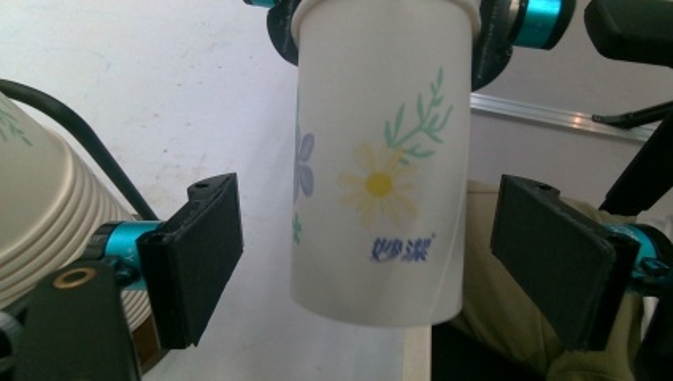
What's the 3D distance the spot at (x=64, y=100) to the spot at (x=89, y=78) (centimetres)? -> 3.4
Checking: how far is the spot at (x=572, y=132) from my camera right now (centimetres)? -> 110.5
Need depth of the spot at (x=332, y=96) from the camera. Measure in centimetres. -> 9.5
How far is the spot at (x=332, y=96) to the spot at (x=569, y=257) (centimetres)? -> 6.9
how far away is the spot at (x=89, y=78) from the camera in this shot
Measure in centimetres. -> 32.8
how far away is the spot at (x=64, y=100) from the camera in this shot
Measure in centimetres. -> 30.9
